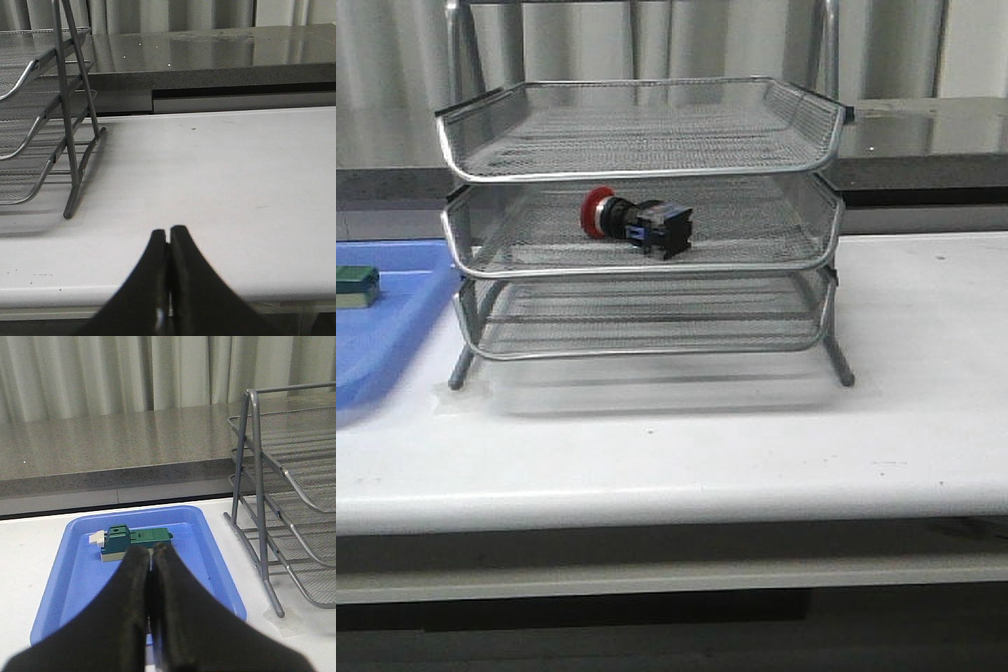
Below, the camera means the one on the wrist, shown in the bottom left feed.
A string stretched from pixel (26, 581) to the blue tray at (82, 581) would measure 95 millimeters.
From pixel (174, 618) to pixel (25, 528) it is 695 millimeters.
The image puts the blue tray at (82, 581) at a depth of 538 millimeters.
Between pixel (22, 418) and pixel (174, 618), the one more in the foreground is pixel (174, 618).
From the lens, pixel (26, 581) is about 551 millimeters away.
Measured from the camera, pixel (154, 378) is 1213 millimeters away.
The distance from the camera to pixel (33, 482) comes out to 716 millimeters.
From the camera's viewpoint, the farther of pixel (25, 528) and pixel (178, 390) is pixel (178, 390).
